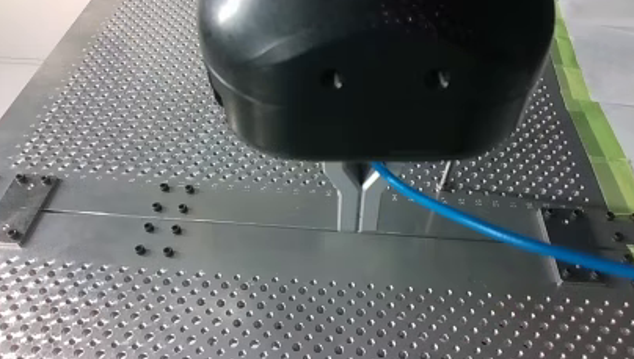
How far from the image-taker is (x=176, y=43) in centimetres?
78.9

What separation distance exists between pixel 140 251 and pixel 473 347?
0.352 m

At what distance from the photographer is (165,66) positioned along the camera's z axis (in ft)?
2.441

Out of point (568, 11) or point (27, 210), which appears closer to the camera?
point (27, 210)

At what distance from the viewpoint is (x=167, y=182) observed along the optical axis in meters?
0.583

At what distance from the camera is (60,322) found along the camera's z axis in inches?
18.26

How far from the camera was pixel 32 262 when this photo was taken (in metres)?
0.505

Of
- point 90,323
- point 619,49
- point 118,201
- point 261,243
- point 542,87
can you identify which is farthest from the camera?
point 619,49

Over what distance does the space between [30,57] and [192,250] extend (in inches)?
57.02

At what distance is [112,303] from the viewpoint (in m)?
0.477

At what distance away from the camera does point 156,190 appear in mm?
574

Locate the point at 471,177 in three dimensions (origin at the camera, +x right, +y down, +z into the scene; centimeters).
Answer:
(19.4, -0.2, 59.6)

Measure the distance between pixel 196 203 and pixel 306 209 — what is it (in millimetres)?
129

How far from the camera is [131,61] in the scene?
0.751 meters

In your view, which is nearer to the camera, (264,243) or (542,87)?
(264,243)

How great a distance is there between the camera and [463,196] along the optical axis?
0.574 m

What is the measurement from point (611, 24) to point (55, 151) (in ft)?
3.046

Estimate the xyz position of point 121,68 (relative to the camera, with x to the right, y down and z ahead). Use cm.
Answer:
(-29.7, -16.9, 74.0)

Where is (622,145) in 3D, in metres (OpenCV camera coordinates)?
(0.411, -0.046, 0.639)

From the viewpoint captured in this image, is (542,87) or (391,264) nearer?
(391,264)

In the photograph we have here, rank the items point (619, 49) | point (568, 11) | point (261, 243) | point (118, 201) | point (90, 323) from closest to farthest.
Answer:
1. point (90, 323)
2. point (261, 243)
3. point (118, 201)
4. point (619, 49)
5. point (568, 11)

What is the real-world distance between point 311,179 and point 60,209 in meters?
0.292

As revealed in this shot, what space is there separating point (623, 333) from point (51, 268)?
0.581 meters
